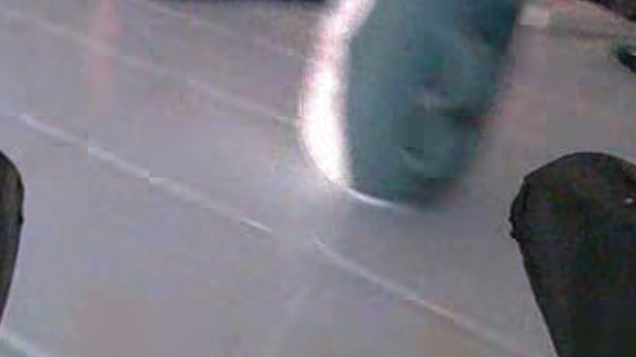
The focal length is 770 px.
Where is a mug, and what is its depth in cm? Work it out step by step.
Location: (421, 27)
Opposite edges: (317, 52), (491, 104)
Span in the image = sqrt((491 - 317)^2 + (104 - 52)^2) = 182 px
Physical span: about 6.4 cm
Distance from the camera = focal length * physical span / span in the image = 770 * 6.4 / 182 = 27.1 cm
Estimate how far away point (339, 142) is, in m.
0.288
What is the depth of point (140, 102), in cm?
36.8
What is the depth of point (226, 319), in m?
0.227
